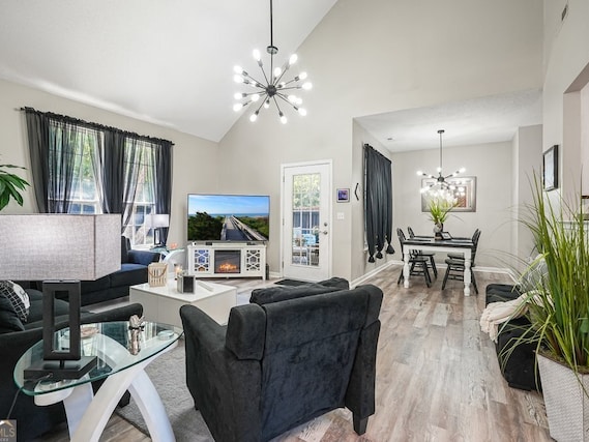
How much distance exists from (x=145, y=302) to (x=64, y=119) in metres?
2.87

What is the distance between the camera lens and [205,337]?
1486mm

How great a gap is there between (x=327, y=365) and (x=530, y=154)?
5.87m

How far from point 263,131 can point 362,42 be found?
225 centimetres

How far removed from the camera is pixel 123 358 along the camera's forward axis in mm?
1328

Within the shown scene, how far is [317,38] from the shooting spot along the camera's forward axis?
17.6ft

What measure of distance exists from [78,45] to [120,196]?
2.05 meters

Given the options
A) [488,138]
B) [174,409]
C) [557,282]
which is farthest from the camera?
[488,138]

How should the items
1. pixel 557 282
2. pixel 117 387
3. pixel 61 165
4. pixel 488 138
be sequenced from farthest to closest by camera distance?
pixel 488 138 → pixel 61 165 → pixel 557 282 → pixel 117 387

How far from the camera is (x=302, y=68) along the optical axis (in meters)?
5.53

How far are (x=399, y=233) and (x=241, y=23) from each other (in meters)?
4.13

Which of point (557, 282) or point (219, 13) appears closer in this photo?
point (557, 282)

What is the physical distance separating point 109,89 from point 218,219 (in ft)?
8.54

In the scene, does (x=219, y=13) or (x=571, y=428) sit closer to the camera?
(x=571, y=428)

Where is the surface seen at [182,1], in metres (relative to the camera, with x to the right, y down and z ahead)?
(-1.41, -2.76, 3.88)

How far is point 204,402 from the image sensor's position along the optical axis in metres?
1.63

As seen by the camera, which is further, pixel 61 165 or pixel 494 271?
pixel 494 271

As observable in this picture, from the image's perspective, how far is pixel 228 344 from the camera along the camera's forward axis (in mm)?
1307

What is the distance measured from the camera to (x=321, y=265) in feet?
17.8

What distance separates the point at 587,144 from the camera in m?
3.20

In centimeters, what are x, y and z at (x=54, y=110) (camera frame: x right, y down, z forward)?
(-319, -147, 402)

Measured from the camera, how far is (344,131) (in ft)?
16.8

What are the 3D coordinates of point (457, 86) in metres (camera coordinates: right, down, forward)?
(2.22, -1.84, 4.38)
